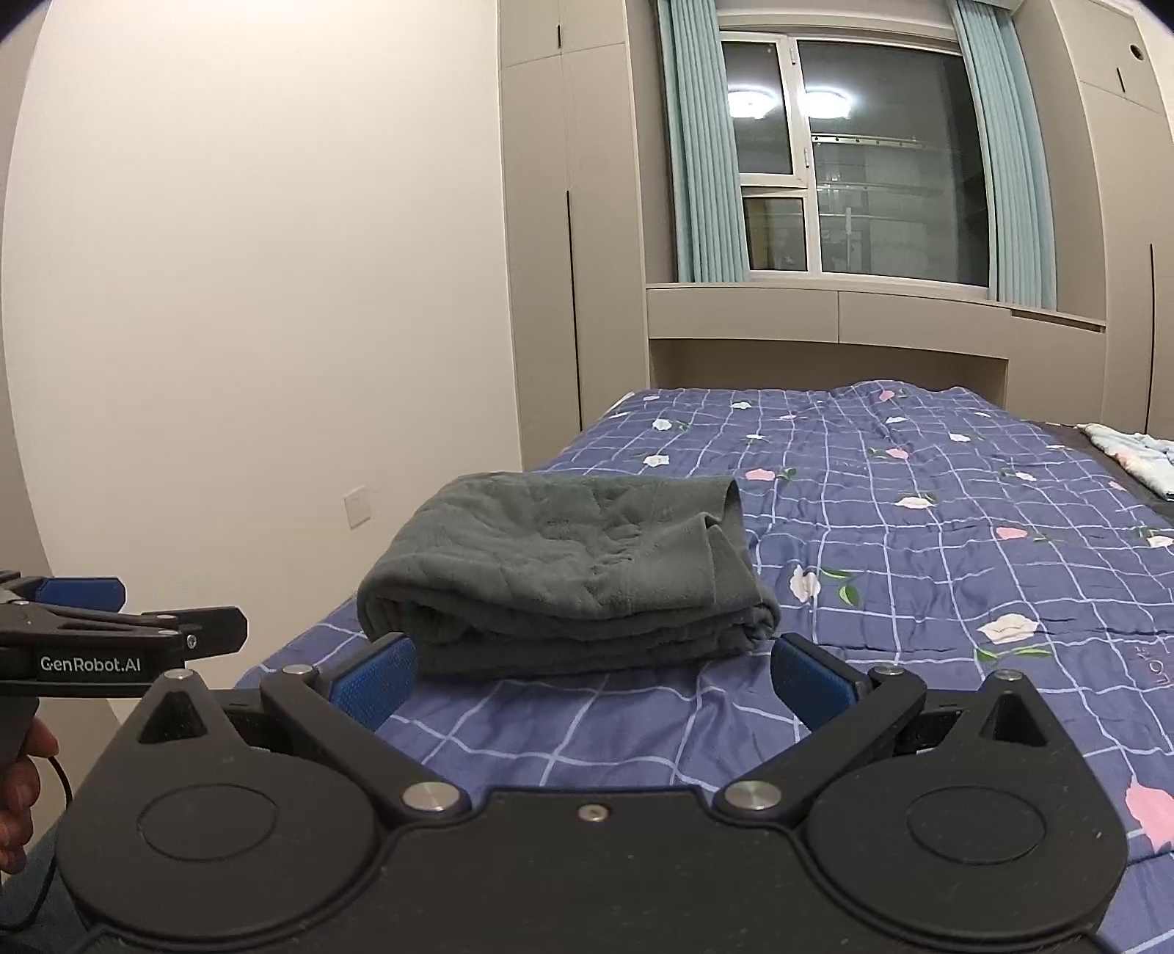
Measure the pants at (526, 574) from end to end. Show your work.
Actual span ~ 24.1 cm
Opposite edges: (362, 581), (751, 565)
Span in pixels = sqrt((751 - 362)**2 + (581 - 565)**2) = 389 px
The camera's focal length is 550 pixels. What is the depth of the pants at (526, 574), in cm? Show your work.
Depth = focal length * actual span / span in pixels = 550 * 24.1 / 389 = 34.1 cm
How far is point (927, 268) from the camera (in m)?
2.112
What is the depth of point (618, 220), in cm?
181.2
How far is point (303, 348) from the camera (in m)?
1.160
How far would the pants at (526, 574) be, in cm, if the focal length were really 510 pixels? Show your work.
Depth = focal length * actual span / span in pixels = 510 * 24.1 / 389 = 31.6 cm
